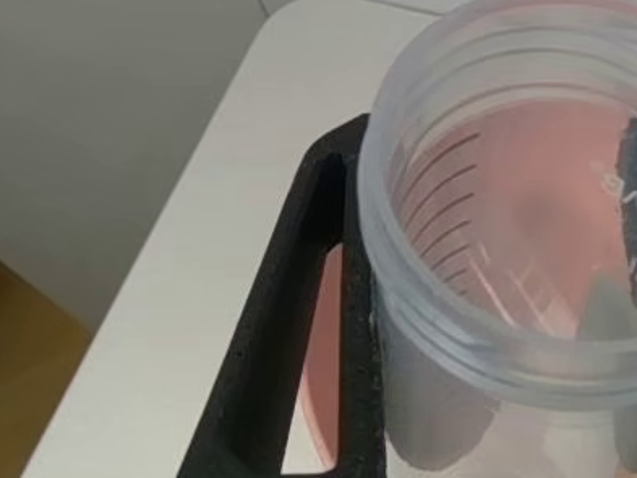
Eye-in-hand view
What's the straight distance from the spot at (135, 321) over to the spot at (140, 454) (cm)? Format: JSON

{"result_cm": 5.1}

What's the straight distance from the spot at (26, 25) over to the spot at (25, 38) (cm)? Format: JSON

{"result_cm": 1.4}

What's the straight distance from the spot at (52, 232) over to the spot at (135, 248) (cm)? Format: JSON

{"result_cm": 8.8}

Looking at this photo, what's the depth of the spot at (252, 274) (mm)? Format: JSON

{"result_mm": 408}

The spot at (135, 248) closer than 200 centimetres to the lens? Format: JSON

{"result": true}

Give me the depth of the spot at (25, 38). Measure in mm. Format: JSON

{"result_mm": 578}

